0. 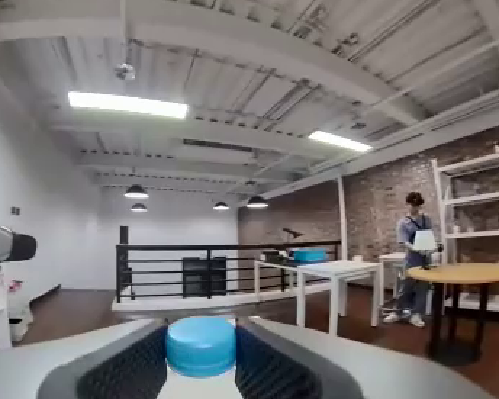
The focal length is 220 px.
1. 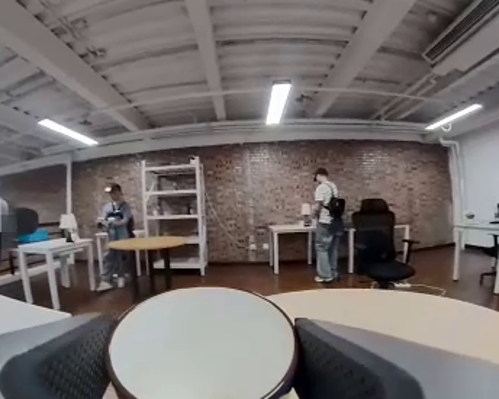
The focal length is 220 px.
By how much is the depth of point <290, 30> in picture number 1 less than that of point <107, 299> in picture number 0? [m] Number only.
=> 0.96
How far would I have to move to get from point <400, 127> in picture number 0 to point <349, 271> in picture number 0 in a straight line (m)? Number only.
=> 3.17
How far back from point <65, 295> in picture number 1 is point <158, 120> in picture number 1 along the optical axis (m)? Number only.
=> 2.02
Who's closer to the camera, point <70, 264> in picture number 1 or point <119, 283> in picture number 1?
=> point <119, 283> in picture number 1
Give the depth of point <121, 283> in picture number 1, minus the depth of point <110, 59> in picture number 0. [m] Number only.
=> 0.94
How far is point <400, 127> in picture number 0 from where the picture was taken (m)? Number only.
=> 3.81
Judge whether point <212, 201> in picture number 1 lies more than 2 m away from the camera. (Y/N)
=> Y
